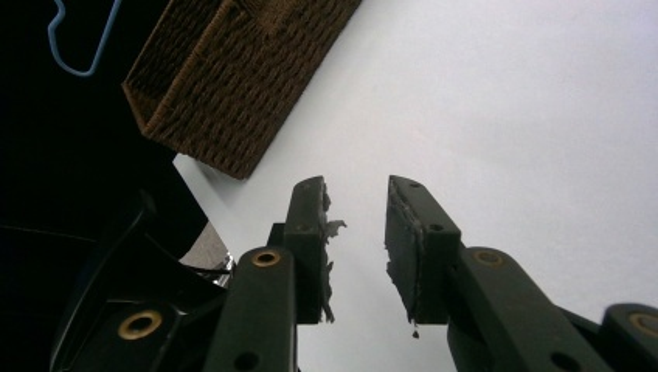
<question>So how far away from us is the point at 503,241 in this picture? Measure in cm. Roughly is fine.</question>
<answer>19</answer>
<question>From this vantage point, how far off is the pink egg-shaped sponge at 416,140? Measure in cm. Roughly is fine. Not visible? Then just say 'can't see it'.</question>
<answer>can't see it</answer>
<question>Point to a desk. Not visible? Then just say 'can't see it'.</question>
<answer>503,117</answer>
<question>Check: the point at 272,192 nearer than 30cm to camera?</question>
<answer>no</answer>
